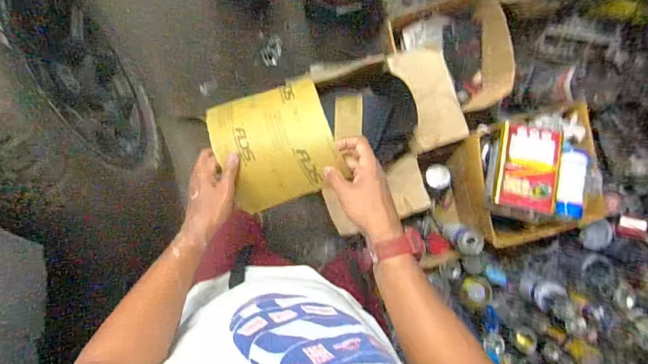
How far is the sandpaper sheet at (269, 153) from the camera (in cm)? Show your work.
Edges: (217, 162), (328, 121)
Real size ≈ 18.6 cm
Size in the image = √((328 − 217)² + (162 − 121)²) = 118 px
Focal length ≈ 390 px
Depth = focal length × real size ÷ size in the image = 390 × 18.6 ÷ 118 = 61.5 cm
